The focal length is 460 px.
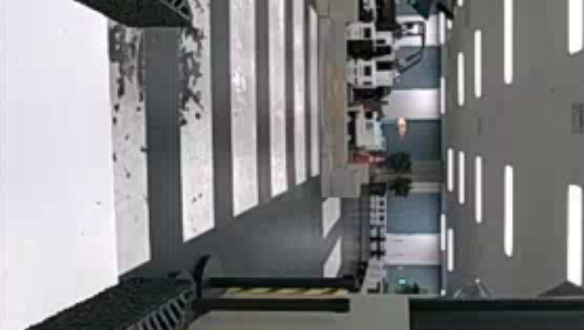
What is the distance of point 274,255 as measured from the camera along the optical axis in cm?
425.0

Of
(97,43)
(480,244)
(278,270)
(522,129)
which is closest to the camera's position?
(97,43)

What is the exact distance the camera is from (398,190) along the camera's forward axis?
45.340 ft

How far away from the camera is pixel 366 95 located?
10.161 metres

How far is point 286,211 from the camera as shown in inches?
182.85

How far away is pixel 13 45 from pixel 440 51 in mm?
13509

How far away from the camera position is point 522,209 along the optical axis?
544.3 centimetres

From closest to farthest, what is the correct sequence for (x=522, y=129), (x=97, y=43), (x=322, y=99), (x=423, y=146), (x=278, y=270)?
(x=97, y=43)
(x=278, y=270)
(x=522, y=129)
(x=322, y=99)
(x=423, y=146)

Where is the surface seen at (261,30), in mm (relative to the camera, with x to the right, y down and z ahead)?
(-241, -1123, 3841)

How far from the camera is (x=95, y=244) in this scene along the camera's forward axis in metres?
0.622

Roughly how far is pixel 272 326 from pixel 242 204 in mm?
1096

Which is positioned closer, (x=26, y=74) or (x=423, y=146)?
(x=26, y=74)

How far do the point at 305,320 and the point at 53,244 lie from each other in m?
2.176

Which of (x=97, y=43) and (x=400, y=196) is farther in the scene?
(x=400, y=196)

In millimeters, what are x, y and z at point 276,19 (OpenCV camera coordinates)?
(-135, -1353, 4272)

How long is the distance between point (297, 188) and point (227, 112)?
2.154 metres

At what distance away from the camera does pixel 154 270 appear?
7.375ft

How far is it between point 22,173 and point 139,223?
1.675 meters

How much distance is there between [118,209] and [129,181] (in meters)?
0.133

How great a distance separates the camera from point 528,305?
1.424 metres

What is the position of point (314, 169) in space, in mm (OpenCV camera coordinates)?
(310, 52, 6052)

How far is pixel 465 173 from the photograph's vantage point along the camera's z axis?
9.725 meters
